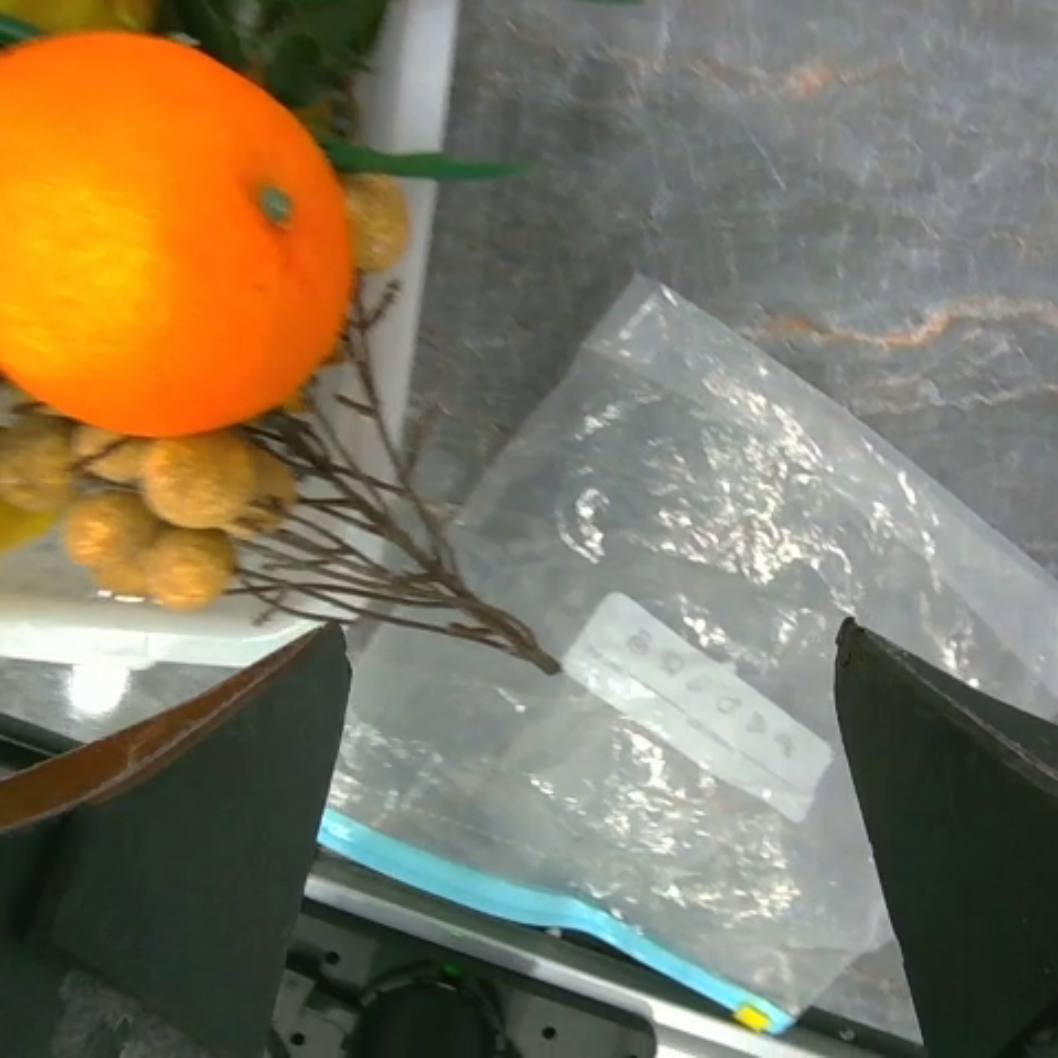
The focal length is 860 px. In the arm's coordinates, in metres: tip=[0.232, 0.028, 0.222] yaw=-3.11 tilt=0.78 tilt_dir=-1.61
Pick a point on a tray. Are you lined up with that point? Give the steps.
Tray: at (38, 611)
Going straight down, the gripper lands at: (555, 537)
Error right in the image ~ -0.151 m
Error up in the image ~ -0.010 m
Image right, in the arm's axes = (cos(yaw), sin(yaw)) = (cos(-3.11), sin(-3.11)) = (-1.000, -0.032)
Image up, in the arm's axes = (-sin(yaw), cos(yaw)) = (0.032, -1.000)
Move = error right * image right + error up * image up = -0.151 * (-1.000, -0.032) + (-0.010) * (0.032, -1.000) = (0.151, 0.015) m
Target = tip + move = (0.232, 0.028) + (0.151, 0.015) = (0.383, 0.043) m
Length of the move = sqrt(0.151**2 + 0.015**2) = 0.152 m
Lined up (within 0.02 m)? 0.152 >= 0.02, so no
